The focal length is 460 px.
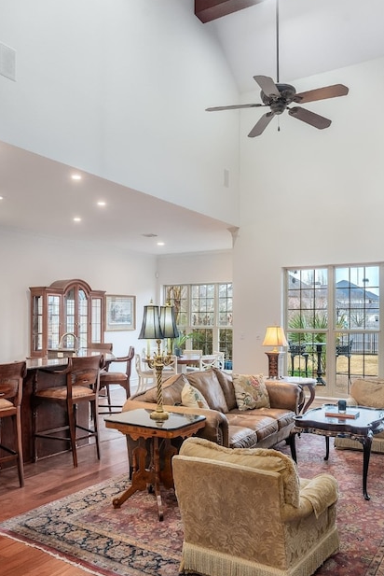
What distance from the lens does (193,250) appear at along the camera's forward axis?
1061cm

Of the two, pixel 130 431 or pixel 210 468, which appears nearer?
pixel 210 468

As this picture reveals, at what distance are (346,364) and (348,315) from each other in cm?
77

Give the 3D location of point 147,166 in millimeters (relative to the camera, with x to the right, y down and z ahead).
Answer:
(-535, -1469, 5869)

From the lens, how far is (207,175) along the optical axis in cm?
712

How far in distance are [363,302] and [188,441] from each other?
5.24m

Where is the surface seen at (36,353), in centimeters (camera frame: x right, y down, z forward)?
(-267, 115, 803)

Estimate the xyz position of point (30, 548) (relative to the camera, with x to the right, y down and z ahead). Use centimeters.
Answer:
(-104, 167, 287)

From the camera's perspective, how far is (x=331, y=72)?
733 cm

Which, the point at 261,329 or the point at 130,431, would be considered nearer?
the point at 130,431

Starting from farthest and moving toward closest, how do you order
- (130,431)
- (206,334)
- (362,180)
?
(206,334)
(362,180)
(130,431)

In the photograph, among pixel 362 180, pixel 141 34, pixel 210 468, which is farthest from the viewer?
pixel 362 180

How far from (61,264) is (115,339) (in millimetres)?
2040

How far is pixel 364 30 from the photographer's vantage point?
6722 mm

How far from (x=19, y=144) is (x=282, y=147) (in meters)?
4.64

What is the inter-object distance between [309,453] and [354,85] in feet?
17.8

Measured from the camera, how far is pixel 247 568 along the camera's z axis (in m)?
2.30

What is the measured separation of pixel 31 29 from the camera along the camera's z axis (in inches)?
177

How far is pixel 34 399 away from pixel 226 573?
3.01 meters

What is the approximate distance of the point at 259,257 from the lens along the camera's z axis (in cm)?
781

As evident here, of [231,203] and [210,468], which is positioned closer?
[210,468]

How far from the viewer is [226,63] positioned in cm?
768

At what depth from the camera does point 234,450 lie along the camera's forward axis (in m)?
2.38
